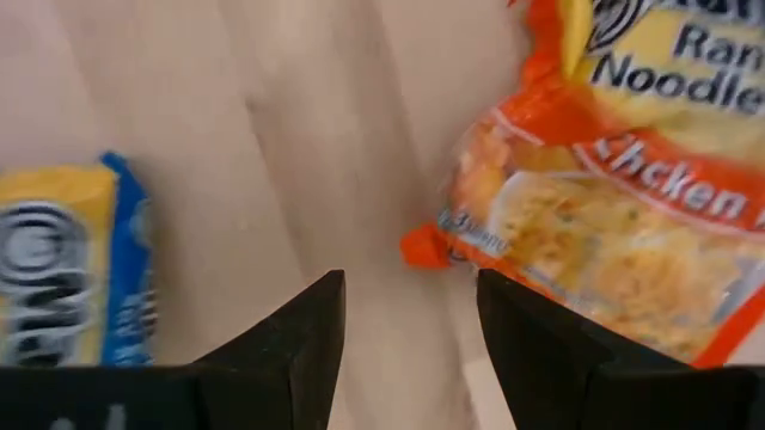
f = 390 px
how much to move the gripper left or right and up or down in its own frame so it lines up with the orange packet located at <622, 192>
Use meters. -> right by 0.062, up by 0.022
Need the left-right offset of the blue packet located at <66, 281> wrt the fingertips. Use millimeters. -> left by 92
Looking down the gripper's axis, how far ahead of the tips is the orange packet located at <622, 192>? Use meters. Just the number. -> 0.014
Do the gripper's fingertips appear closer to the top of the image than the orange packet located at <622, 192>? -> no
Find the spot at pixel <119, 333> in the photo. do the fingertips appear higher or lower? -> higher
